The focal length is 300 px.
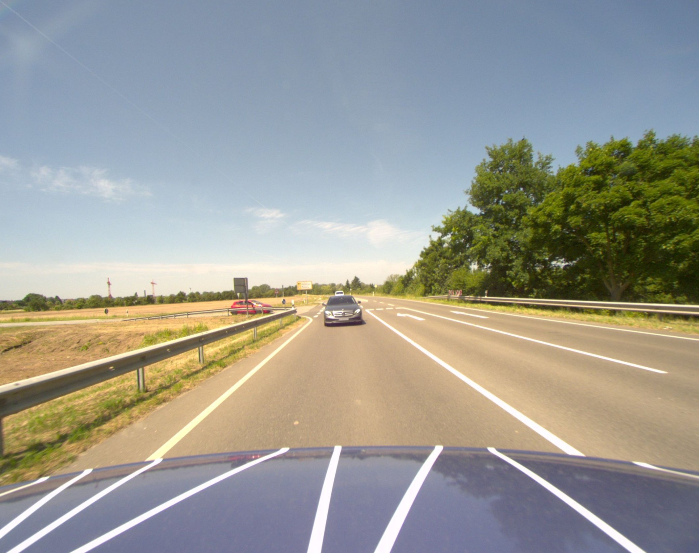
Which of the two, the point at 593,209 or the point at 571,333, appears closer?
the point at 571,333

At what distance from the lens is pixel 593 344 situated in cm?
831

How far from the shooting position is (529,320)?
14.2m

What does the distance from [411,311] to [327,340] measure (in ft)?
40.0

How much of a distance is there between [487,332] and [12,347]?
33824 millimetres

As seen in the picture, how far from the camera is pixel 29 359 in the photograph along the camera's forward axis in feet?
63.6

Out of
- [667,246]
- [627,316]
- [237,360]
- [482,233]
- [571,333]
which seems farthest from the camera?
[482,233]

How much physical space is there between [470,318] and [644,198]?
8.48m

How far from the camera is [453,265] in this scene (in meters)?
41.7

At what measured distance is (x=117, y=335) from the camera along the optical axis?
22290mm

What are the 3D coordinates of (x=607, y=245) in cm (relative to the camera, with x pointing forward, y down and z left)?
(1495, -144, -1232)

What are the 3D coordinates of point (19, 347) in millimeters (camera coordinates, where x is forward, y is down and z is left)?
(22704, 5734, 26598)

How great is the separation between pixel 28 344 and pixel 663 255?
41450 millimetres

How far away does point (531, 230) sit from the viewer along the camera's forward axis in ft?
65.5

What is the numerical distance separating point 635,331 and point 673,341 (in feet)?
5.88

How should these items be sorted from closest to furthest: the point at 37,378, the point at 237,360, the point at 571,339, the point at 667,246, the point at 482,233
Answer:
the point at 237,360 < the point at 571,339 < the point at 667,246 < the point at 37,378 < the point at 482,233

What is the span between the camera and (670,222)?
11.8 meters

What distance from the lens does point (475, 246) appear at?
80.6 ft

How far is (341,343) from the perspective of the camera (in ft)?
32.7

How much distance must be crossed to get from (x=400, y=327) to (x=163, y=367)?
9942 millimetres

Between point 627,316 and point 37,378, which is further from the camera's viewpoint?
point 37,378

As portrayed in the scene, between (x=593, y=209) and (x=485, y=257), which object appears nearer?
(x=593, y=209)

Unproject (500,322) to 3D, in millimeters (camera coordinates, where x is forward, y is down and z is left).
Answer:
(13820, 2159, -6861)
